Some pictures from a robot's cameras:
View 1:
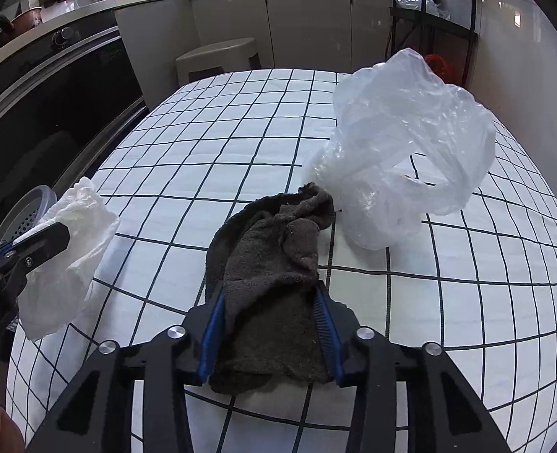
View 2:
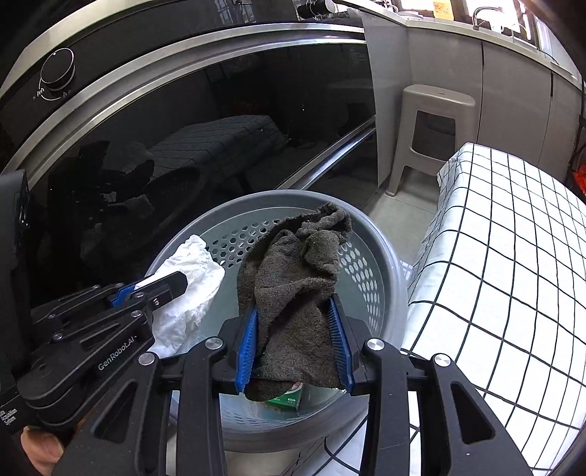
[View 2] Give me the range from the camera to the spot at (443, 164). The spot at (443, 164) sits about 64.8cm away.
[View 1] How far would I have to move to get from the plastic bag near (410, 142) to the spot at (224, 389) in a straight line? About 14.2cm apart.
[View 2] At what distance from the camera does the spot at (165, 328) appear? I'd say 13.7cm.
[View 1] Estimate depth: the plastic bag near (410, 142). Looks like 8.2cm.
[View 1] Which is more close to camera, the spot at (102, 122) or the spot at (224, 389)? The spot at (224, 389), I think.
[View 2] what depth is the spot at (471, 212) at Roughly 20.5cm.
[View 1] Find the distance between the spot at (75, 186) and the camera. Roughly 11.7cm.
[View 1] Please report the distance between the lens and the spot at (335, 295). Maybe 13.1cm.
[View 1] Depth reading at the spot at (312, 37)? Its depth is about 76.9cm.
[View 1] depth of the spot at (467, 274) Roughly 12.6cm.
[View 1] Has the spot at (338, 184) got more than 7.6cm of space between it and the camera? yep
